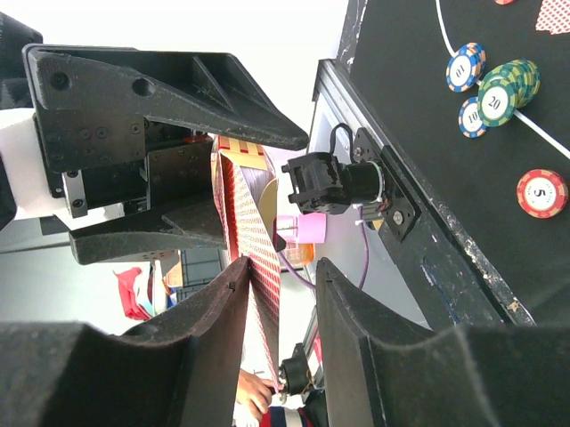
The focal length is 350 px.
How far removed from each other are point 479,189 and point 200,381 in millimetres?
372

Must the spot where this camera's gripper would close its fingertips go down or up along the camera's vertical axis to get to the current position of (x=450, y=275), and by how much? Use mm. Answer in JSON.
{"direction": "down", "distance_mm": 52}

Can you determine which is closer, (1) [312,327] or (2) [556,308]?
(2) [556,308]

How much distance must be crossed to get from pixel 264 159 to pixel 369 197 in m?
0.396

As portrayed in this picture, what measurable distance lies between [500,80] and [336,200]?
24.7 centimetres

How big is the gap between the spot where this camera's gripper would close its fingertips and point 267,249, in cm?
2.0

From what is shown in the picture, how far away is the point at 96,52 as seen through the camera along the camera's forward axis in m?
0.157

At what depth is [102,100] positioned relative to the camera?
0.157 m

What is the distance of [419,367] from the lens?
1.67 inches

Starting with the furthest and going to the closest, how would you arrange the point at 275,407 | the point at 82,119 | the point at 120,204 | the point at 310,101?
1. the point at 275,407
2. the point at 310,101
3. the point at 120,204
4. the point at 82,119

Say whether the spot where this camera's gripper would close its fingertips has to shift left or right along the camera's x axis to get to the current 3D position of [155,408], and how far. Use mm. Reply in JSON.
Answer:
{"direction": "left", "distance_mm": 17}

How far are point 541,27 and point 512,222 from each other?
165 millimetres

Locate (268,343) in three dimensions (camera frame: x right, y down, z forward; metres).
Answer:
(-0.007, 0.052, 0.144)

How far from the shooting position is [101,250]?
201mm

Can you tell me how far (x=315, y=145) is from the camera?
2.692 ft

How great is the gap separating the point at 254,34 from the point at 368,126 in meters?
0.277

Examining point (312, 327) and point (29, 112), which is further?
point (312, 327)

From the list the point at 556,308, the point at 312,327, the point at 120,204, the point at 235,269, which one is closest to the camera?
the point at 235,269

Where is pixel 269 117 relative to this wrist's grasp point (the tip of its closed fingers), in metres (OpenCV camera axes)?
(-0.007, -0.070, 0.028)

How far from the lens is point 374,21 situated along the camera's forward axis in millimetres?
505

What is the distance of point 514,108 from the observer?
0.284 metres

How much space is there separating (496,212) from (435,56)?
190 millimetres

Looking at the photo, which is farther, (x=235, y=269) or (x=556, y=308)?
(x=556, y=308)

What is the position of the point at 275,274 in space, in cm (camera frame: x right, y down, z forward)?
(-0.4, 2.1, 12.7)

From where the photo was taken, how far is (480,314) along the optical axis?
38.4 centimetres

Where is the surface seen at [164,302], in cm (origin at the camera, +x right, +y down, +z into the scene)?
(-86.6, 60.8, 248.8)

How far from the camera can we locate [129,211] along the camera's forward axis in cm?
22.8
